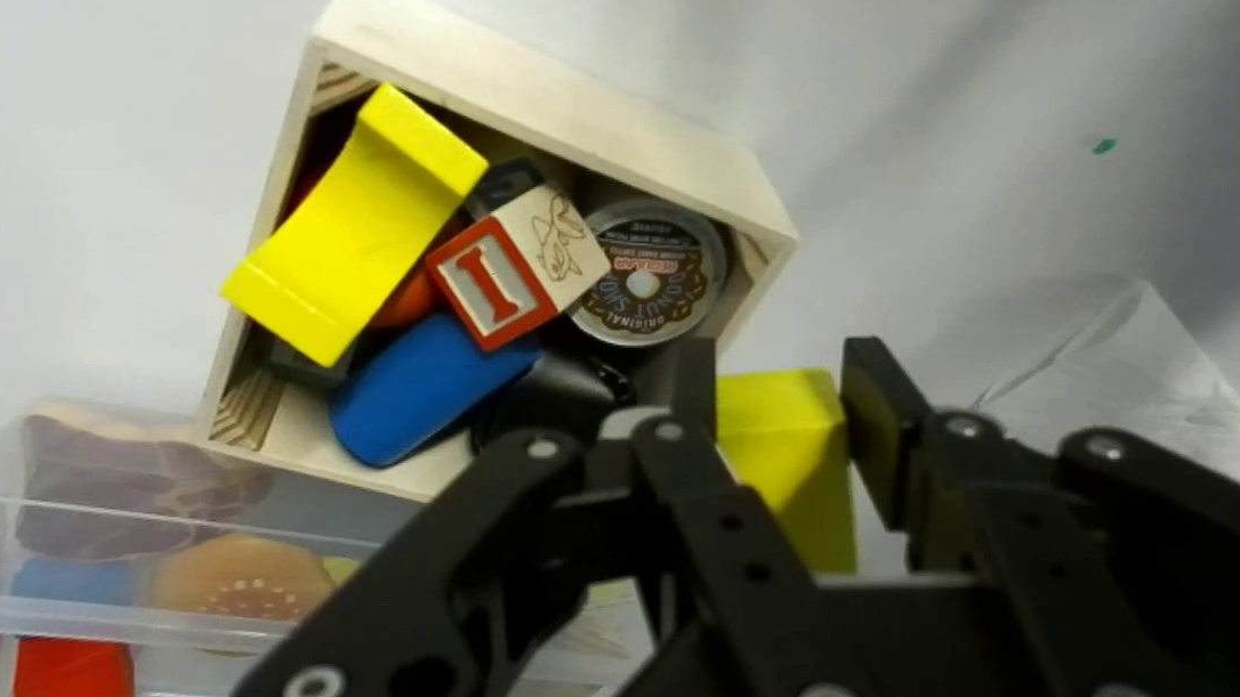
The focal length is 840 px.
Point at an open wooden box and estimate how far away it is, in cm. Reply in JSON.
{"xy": [547, 103], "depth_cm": 21.9}
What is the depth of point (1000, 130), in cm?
28.2
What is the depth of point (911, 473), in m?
0.13
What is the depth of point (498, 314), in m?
0.22
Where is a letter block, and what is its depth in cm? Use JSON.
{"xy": [489, 288], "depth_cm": 21.7}
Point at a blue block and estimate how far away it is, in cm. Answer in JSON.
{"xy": [425, 388], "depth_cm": 23.8}
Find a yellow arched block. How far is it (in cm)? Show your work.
Position in the image: (360, 229)
Edge pixels: (273, 333), (439, 122)
Apparent span = sqrt((439 - 273)^2 + (333 - 122)^2) = 268 px
Physical span: about 6.2 cm
Depth = focal length * physical span / apparent span = 840 * 6.2 / 268 = 19.4 cm
